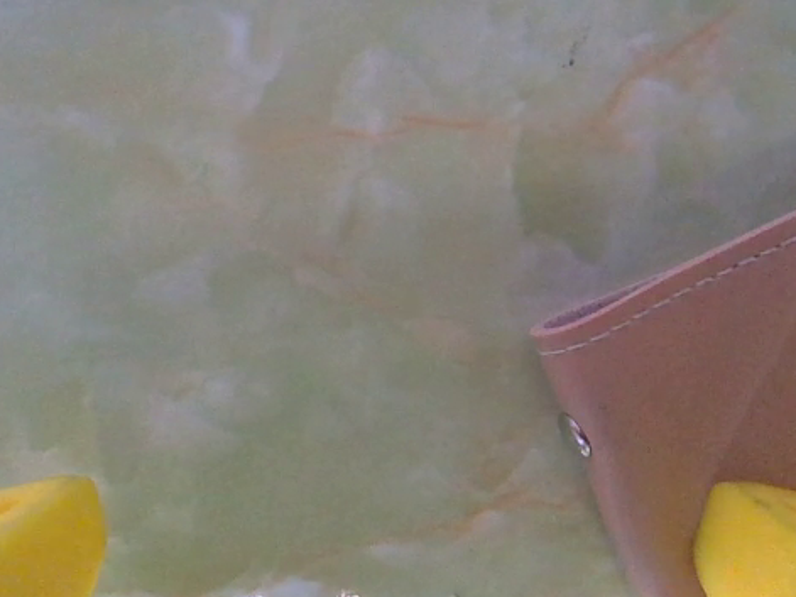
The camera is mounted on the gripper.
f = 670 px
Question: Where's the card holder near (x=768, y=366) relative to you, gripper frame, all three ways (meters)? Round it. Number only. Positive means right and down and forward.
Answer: 0.05, -0.02, 0.00

